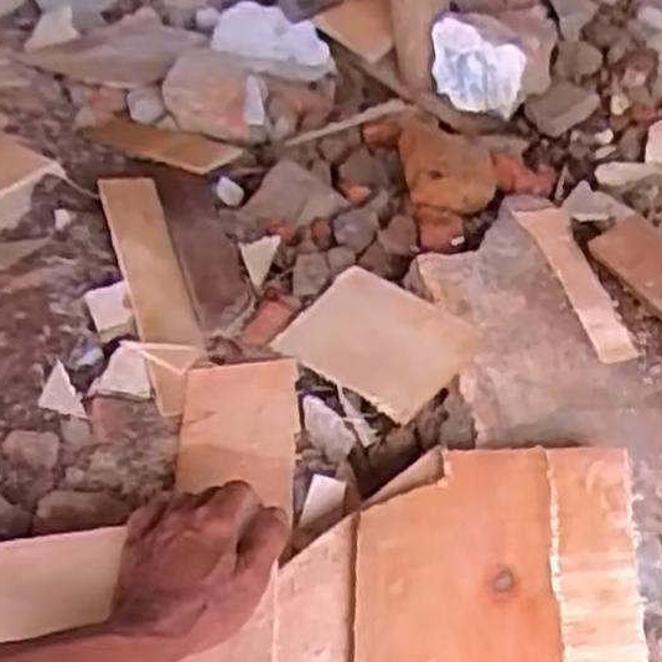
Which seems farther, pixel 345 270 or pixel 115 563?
pixel 345 270

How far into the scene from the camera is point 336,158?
3.644 feet

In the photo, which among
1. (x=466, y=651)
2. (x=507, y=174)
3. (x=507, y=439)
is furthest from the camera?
(x=507, y=174)

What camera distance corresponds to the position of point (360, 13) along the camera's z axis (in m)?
1.26

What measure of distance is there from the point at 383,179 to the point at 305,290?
0.20m

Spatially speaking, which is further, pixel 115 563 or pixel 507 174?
pixel 507 174

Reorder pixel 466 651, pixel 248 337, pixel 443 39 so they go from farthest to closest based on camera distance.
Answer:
pixel 443 39, pixel 248 337, pixel 466 651

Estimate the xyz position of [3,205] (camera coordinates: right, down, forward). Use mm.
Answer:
(-294, -111, 929)

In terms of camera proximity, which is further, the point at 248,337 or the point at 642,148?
the point at 642,148

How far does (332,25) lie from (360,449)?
25.61 inches

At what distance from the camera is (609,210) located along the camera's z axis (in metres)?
0.98

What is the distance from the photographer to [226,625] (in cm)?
60.6

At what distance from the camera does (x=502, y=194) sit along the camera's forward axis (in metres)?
1.04

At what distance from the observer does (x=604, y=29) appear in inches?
47.99

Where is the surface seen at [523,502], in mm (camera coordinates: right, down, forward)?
(139, 124, 701)

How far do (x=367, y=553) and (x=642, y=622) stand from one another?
0.640 feet

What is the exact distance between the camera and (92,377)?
0.90 metres

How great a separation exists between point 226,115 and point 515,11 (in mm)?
381

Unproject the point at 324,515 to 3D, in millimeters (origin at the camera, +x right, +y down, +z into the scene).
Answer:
(-5, 145, 775)

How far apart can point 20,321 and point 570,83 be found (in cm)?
68.2

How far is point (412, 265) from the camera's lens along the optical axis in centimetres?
94.6

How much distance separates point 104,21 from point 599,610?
1045mm

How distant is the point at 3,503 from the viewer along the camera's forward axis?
0.81 m
